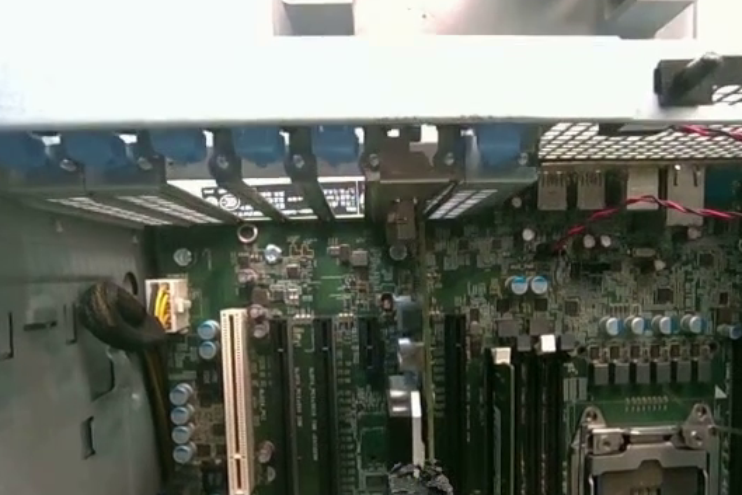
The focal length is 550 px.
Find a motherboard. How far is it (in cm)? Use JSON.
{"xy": [554, 372], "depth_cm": 26.5}
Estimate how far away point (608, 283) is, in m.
0.266
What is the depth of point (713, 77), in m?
0.111
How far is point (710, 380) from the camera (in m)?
0.272
